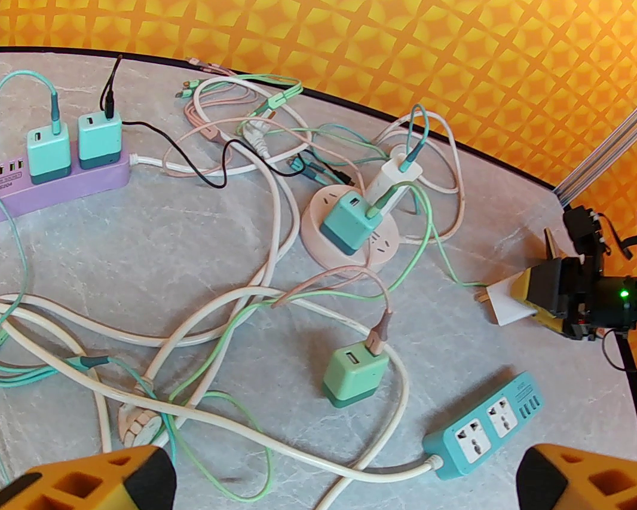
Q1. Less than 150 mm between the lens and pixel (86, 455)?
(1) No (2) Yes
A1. (1)

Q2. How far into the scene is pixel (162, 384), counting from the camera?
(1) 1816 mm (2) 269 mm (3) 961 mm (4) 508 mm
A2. (2)

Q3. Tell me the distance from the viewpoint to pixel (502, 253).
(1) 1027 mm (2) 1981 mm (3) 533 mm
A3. (3)

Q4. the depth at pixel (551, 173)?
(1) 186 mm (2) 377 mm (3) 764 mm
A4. (3)

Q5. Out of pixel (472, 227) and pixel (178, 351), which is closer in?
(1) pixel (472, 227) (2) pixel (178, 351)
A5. (2)

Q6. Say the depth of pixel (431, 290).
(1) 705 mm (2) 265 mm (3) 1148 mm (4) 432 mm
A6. (4)

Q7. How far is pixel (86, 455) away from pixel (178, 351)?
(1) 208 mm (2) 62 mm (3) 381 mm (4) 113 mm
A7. (4)

